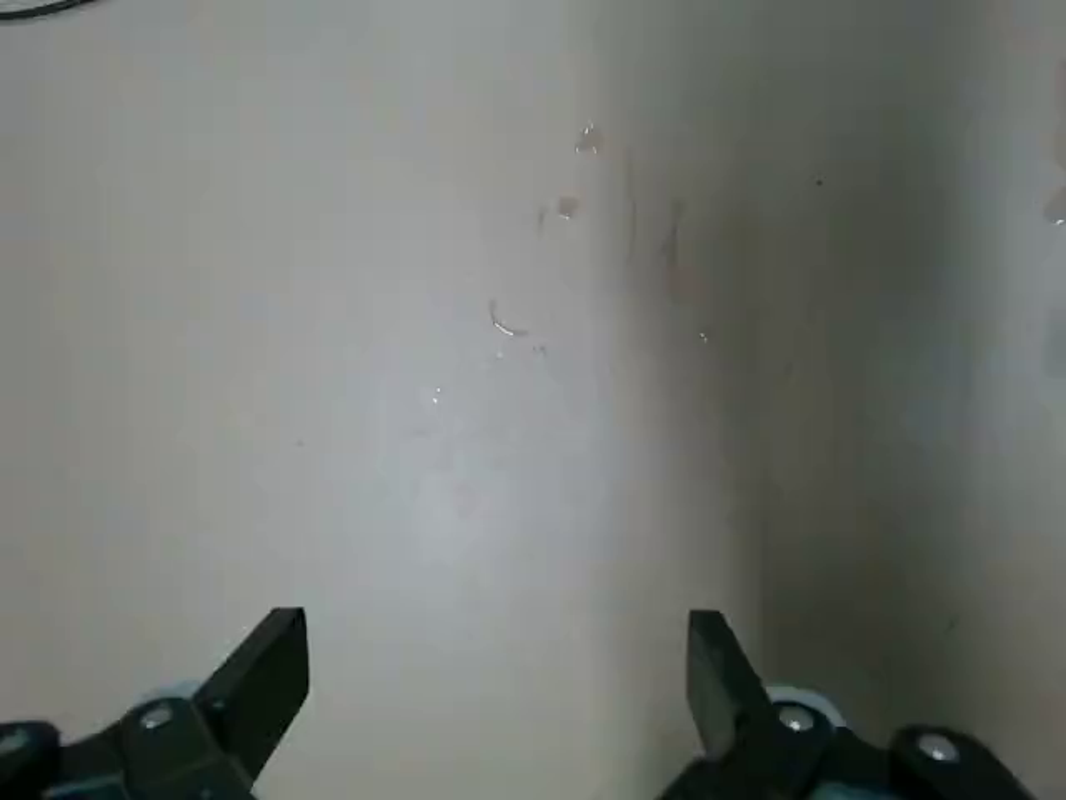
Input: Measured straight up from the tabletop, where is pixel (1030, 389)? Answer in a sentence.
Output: Its height is 0.0 centimetres.
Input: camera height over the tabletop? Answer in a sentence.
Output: The camera is at 52.8 centimetres.
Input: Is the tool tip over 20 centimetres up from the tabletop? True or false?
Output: true
